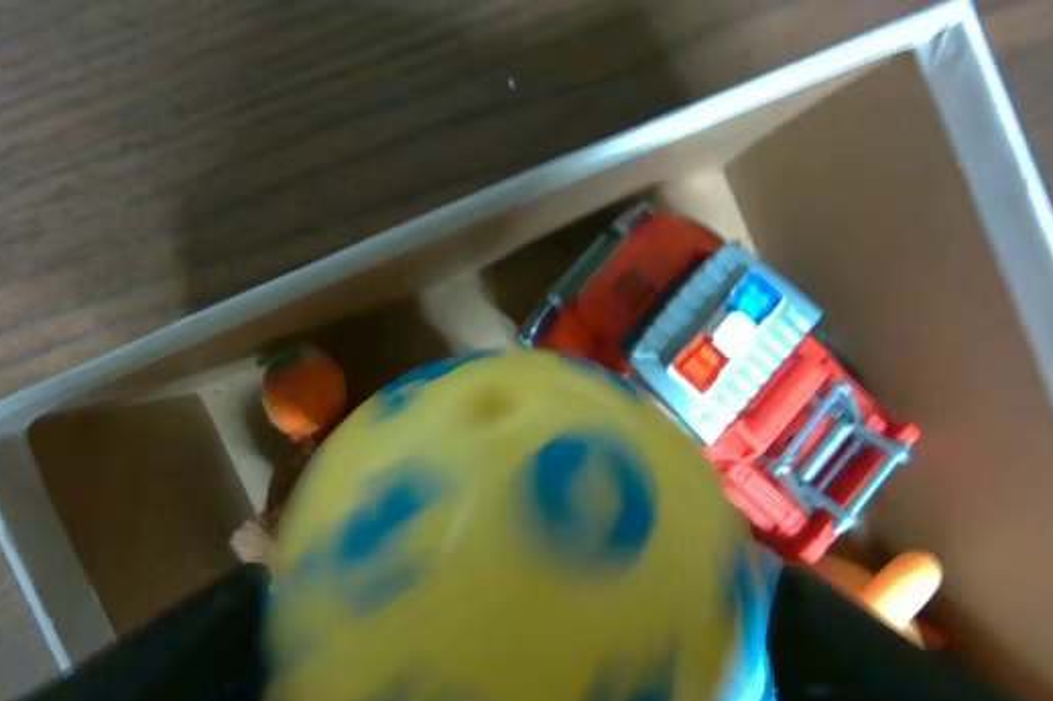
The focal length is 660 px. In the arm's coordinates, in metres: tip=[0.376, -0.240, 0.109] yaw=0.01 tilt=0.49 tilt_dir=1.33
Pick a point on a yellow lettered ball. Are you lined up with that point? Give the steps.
Yellow lettered ball: at (513, 535)
Where the gripper would land: (504, 600)
Gap right in the picture ≈ -0.002 m
Gap up in the picture ≈ 0.014 m
Picture right, in the arm's axes = (cos(yaw), sin(yaw)) = (cos(0.01), sin(0.01)) = (1.000, 0.010)
Picture up, in the arm's axes = (-sin(yaw), cos(yaw)) = (-0.010, 1.000)
Move = gap right · picture right + gap up · picture up = -0.002 · (1.000, 0.010) + 0.014 · (-0.010, 1.000) = (-0.002, 0.014) m
Goal = tip + move = (0.376, -0.240) + (-0.002, 0.014) = (0.374, -0.226) m
Distance to move = √((-0.002)² + 0.014²) = 0.014 m
Lined up (within 0.02 m)? 0.014 < 0.02, so yes
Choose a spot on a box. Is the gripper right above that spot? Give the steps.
Box: at (852, 163)
Where the gripper would land: (504, 600)
Gap right in the picture ≈ 0.087 m
Gap up in the picture ≈ 0.083 m
Picture right, in the arm's axes = (cos(yaw), sin(yaw)) = (cos(0.01), sin(0.01)) = (1.000, 0.010)
Picture up, in the arm's axes = (-sin(yaw), cos(yaw)) = (-0.010, 1.000)
Move = gap right · picture right + gap up · picture up = 0.087 · (1.000, 0.010) + 0.083 · (-0.010, 1.000) = (0.086, 0.084) m
Goal = tip + move = (0.376, -0.240) + (0.086, 0.084) = (0.462, -0.156) m
Distance to move = √(0.086² + 0.084²) = 0.120 m
Lined up (within 0.02 m)? 0.120 ≥ 0.02, so no
